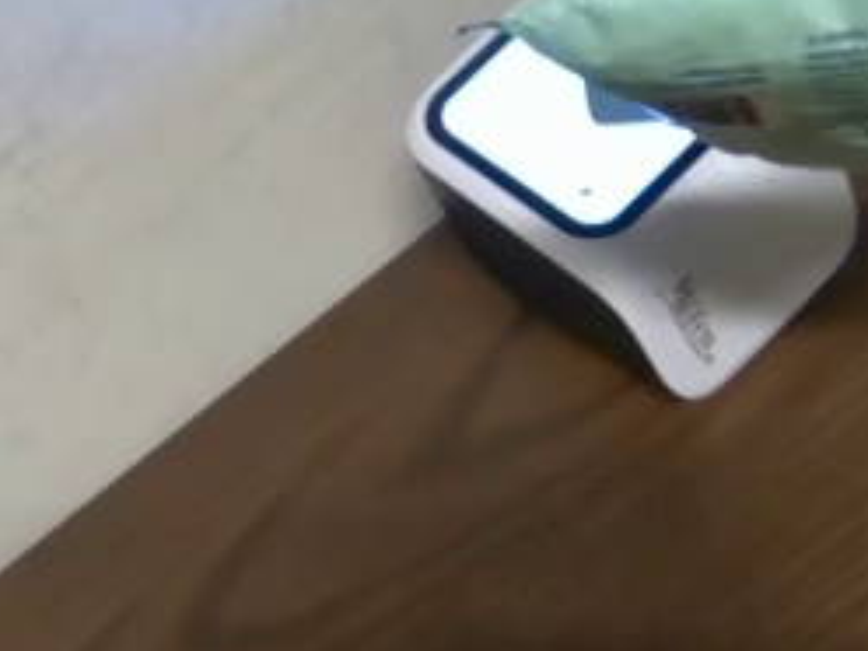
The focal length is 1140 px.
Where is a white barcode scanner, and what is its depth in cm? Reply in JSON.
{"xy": [670, 243], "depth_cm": 34.3}
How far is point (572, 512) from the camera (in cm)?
37.0
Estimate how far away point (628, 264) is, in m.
0.34
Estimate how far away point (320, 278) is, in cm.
47.9
